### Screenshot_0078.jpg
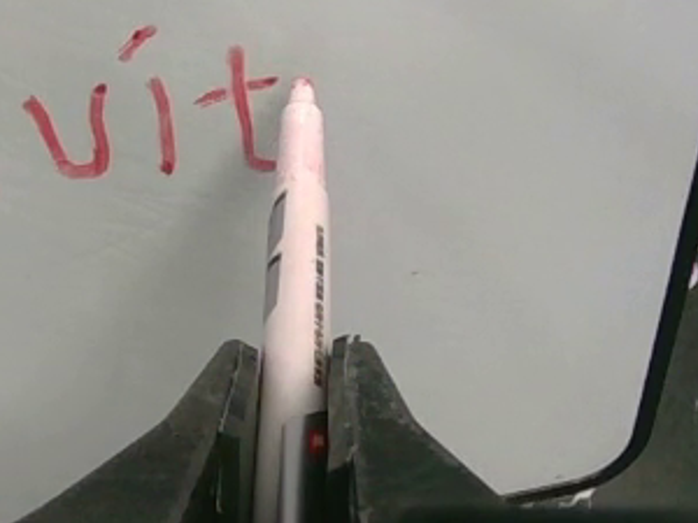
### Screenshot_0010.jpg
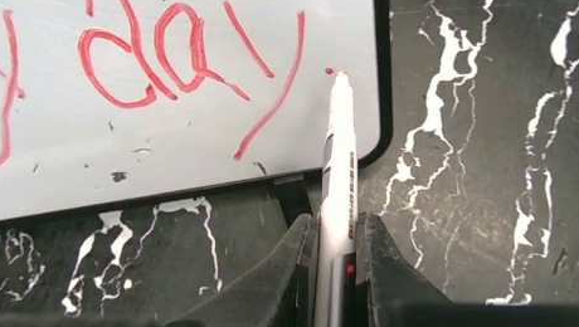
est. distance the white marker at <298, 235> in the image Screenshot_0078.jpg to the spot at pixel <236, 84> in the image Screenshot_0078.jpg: 5 centimeters.
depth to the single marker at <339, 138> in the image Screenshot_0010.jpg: 16 centimeters.
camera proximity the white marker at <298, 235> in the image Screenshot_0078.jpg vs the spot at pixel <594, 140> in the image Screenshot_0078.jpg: The white marker at <298, 235> in the image Screenshot_0078.jpg.
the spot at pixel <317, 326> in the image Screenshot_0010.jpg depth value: 11 centimeters.
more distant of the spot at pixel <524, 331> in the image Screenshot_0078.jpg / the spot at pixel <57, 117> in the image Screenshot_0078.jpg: The spot at pixel <524, 331> in the image Screenshot_0078.jpg.
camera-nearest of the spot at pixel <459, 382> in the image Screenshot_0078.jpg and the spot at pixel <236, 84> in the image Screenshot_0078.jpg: The spot at pixel <236, 84> in the image Screenshot_0078.jpg.
